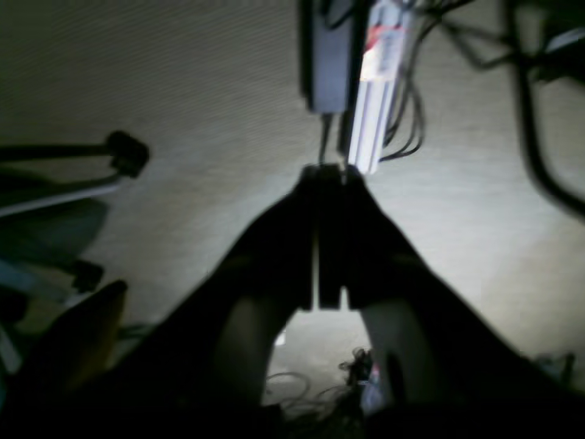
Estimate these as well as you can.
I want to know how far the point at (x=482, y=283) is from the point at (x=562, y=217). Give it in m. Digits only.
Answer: 0.311
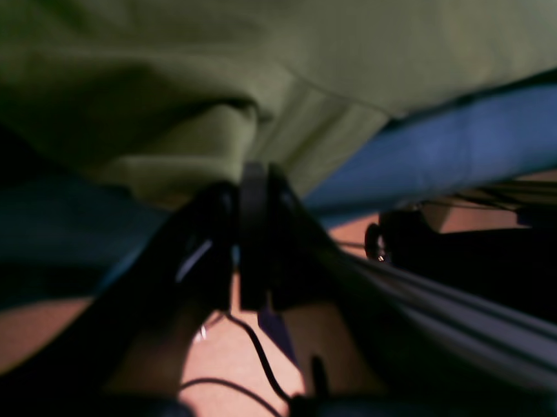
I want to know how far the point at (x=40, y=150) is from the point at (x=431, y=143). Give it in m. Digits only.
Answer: 0.215
